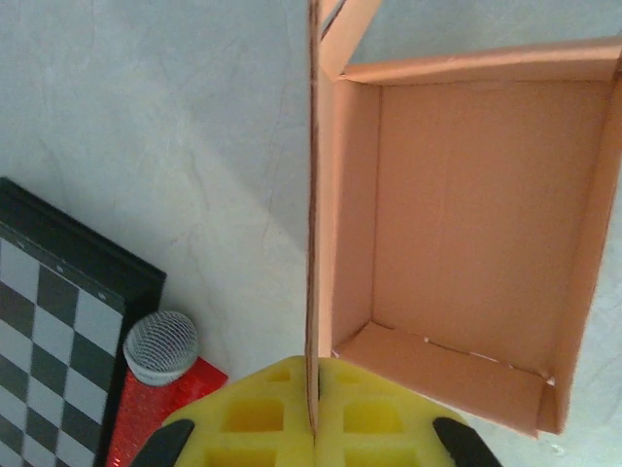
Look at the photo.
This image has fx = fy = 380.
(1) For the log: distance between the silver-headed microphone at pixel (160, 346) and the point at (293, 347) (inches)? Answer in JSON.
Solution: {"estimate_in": 3.6}
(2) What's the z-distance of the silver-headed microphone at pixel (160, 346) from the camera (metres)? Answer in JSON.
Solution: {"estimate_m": 0.261}
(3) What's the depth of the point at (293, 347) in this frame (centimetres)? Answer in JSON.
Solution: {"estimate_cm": 27.3}
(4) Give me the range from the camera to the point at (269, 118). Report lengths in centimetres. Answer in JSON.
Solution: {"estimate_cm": 22.9}
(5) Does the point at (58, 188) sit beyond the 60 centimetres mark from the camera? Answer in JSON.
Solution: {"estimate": false}
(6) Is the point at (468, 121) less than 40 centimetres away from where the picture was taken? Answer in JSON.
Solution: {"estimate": true}
